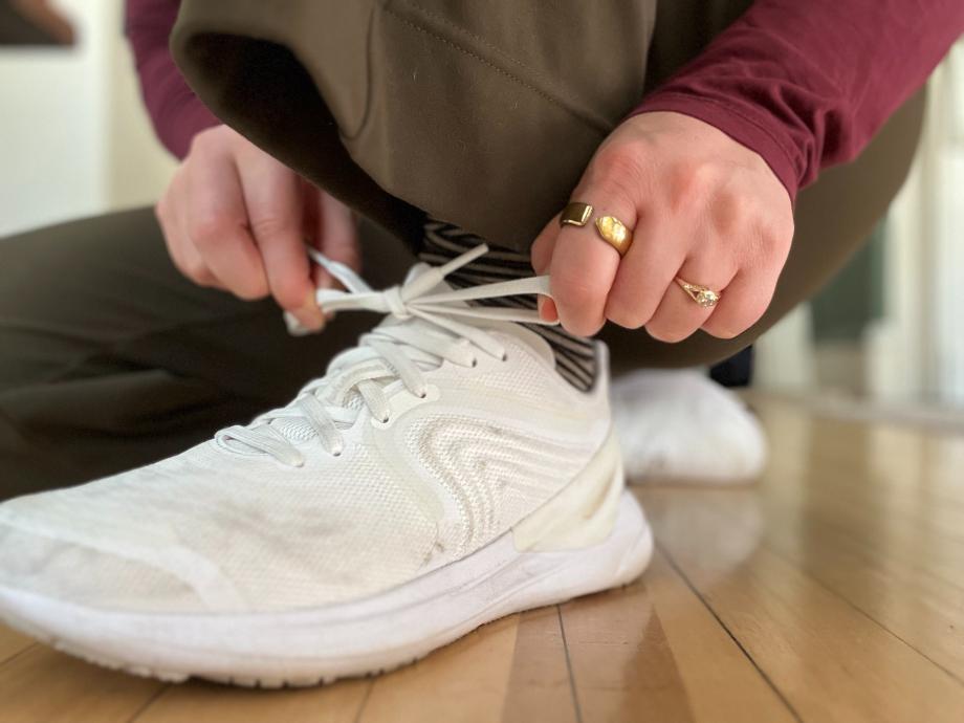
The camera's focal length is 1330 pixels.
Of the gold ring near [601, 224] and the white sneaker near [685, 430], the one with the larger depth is the white sneaker.
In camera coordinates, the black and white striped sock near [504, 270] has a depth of 0.463 m.
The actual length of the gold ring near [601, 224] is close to 0.023 m.
